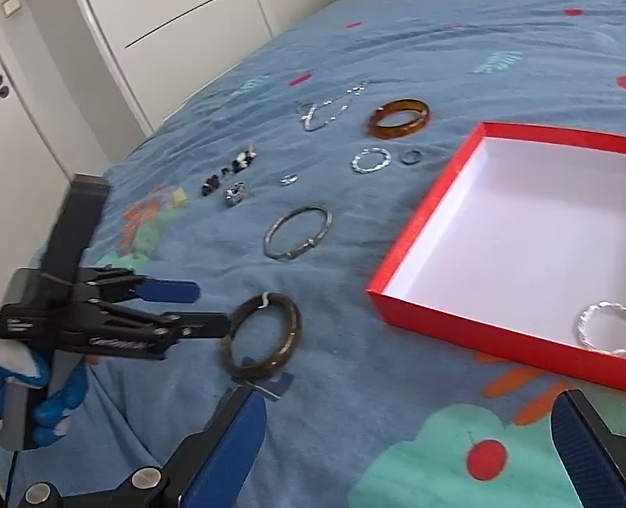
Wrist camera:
The depth of the point at 85,146 is 1715 millimetres.
The point at 320,386 and the point at 85,146 sit about 1902 millimetres from each other.
Looking through the camera, the point at 470,289 is about 274 millimetres away.
Seen from the camera, the point at 147,70 lies at a depth of 1315 millimetres.
